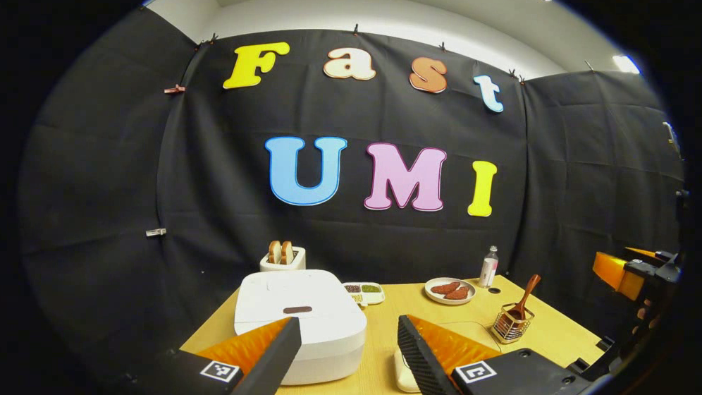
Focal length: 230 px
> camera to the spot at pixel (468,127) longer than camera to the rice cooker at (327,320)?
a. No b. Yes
b.
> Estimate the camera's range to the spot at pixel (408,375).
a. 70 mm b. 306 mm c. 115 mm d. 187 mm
b.
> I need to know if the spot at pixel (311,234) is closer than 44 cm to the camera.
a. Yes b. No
b.
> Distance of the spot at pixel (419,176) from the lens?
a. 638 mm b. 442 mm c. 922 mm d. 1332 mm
c.
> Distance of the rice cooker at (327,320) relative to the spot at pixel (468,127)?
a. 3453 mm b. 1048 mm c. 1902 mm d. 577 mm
b.
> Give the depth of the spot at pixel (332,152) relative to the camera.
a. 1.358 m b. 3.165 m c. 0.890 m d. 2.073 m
c.
